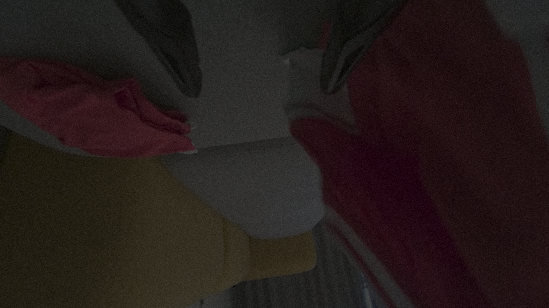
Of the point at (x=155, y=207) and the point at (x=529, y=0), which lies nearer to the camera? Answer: point at (x=529, y=0)
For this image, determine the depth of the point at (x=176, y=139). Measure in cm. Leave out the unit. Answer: 31.9
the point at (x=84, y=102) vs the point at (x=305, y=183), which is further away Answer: point at (x=305, y=183)
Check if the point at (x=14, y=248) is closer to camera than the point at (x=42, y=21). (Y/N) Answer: N
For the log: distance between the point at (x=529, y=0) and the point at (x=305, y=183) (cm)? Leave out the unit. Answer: 67.6
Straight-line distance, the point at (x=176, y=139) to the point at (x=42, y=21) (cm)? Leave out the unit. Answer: 15.8
